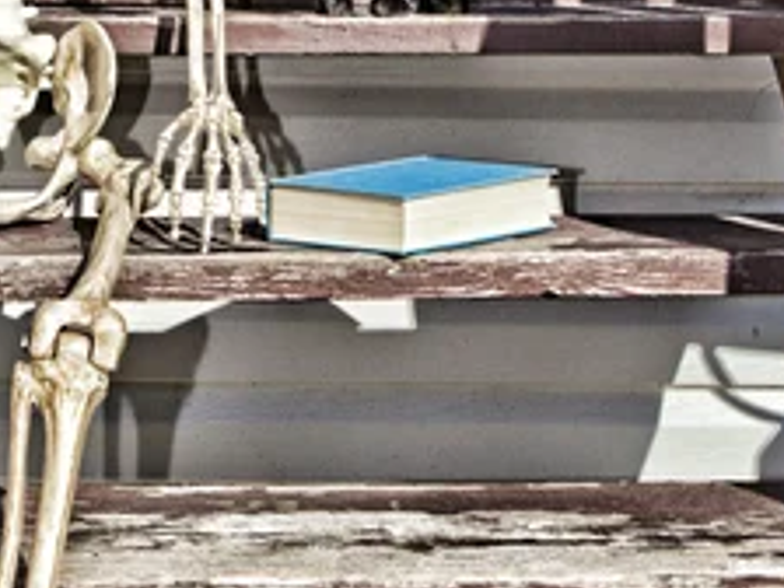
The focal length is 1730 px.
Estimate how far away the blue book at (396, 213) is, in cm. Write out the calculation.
Endpoints: (267, 228), (559, 185)
Actual size: about 30.5 cm
Size in the image = sqrt((559 - 267)^2 + (228 - 185)^2) = 295 px
Distance = focal length * actual size / size in the image = 1730 * 30.5 / 295 = 178.9 cm
